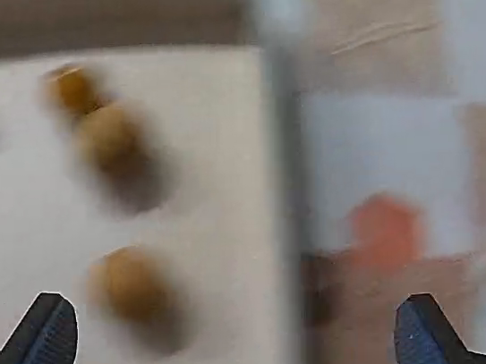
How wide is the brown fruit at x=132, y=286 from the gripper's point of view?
2.0 centimeters
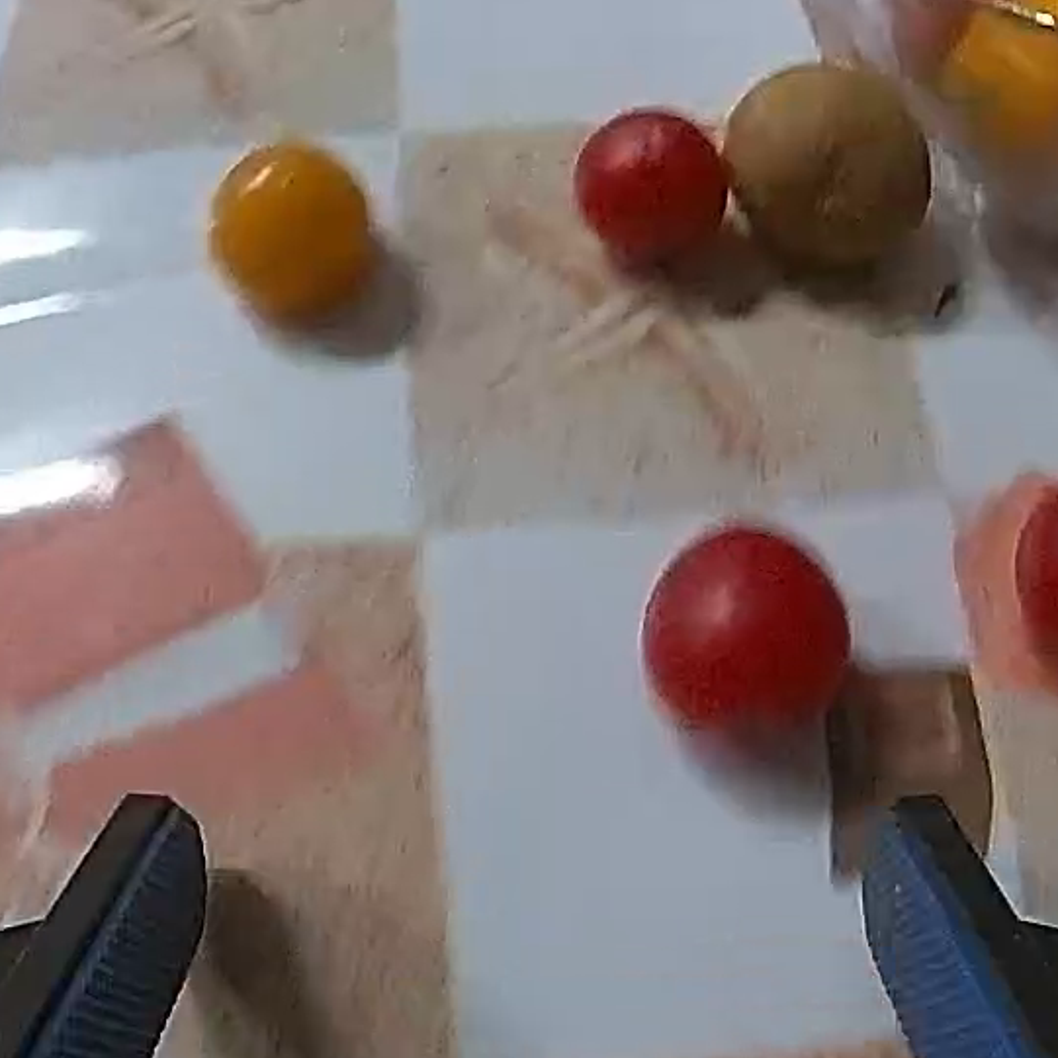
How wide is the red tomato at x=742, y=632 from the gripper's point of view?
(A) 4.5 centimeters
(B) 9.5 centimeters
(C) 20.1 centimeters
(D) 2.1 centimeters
D
